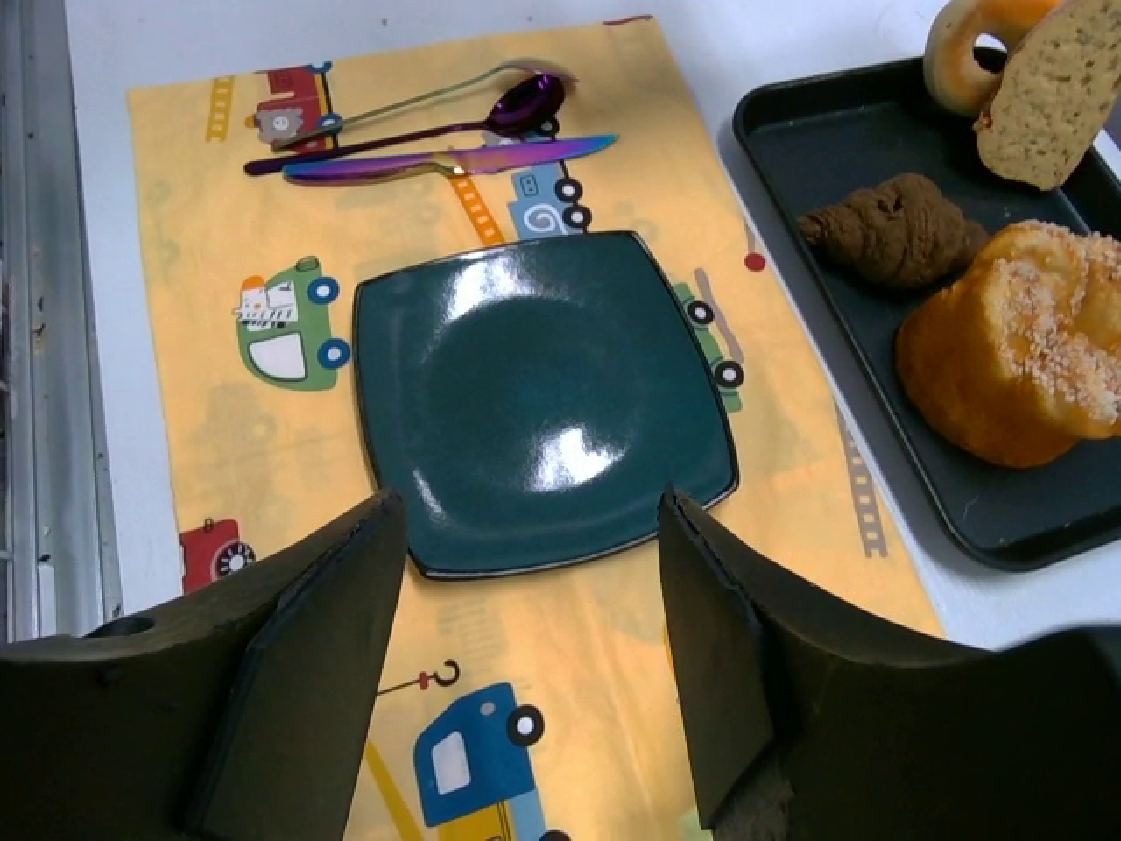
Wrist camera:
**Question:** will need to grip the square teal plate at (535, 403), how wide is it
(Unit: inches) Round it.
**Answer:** 7 inches

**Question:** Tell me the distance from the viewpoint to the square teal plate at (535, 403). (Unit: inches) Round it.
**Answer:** Around 14 inches.

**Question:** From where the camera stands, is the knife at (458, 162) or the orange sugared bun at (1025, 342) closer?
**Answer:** The orange sugared bun is closer to the camera.

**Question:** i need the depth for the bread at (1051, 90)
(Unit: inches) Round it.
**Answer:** Somewhere near 17 inches.

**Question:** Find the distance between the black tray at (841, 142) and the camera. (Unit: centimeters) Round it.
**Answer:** Close to 48 centimeters.

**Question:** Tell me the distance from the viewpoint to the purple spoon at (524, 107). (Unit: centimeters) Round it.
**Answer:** Somewhere near 44 centimeters.

